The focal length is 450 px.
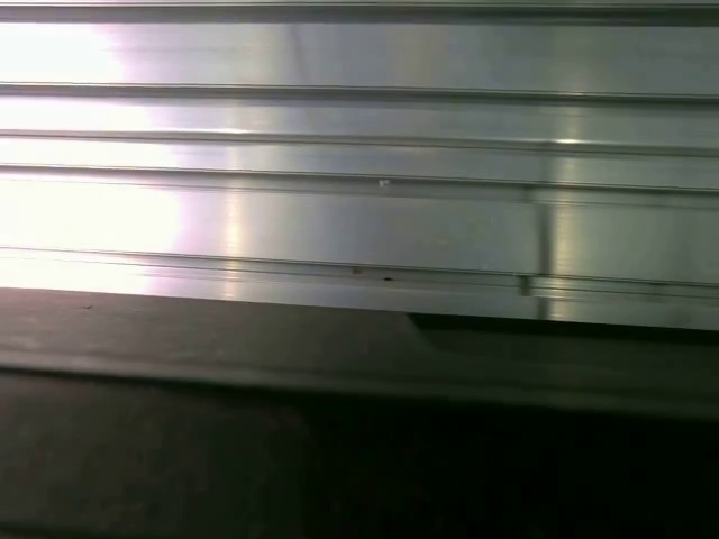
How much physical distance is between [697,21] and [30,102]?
304mm

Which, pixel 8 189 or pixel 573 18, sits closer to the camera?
pixel 573 18

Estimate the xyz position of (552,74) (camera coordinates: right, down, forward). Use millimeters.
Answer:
(84, -87, 193)

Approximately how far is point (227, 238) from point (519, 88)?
0.151 m

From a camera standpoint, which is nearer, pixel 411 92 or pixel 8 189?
pixel 411 92

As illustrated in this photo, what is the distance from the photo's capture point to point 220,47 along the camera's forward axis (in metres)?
0.204

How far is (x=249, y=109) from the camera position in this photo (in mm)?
205

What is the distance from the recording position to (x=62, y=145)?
0.216 m

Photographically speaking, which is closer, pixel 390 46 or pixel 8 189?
pixel 390 46

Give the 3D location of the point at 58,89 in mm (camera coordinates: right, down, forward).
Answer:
(-144, -89, 212)

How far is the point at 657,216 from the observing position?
0.672ft

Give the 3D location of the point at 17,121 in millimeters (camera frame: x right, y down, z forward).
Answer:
(-167, -74, 215)

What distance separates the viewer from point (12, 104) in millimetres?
215

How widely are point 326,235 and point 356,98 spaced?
0.210 ft

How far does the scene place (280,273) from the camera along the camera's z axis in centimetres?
22.1

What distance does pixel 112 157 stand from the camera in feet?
0.705

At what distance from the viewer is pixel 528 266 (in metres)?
0.212

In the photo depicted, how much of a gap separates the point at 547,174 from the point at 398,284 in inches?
3.33

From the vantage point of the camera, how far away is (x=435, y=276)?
216 millimetres

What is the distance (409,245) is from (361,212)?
0.028 m

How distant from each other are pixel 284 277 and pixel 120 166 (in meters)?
0.097
